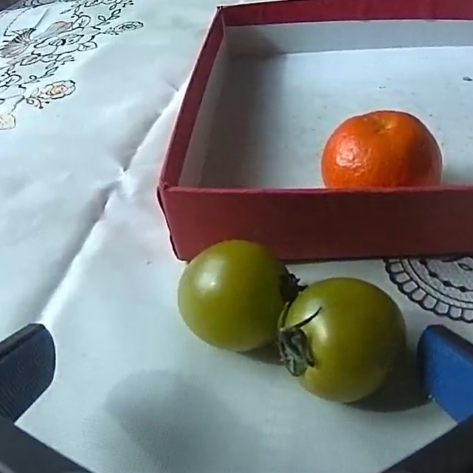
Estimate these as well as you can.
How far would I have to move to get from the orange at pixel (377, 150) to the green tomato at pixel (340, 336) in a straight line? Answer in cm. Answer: 7.4 centimeters.
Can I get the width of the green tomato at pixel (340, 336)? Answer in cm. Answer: 3.2 centimeters.
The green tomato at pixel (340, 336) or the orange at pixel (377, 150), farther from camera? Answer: The orange.
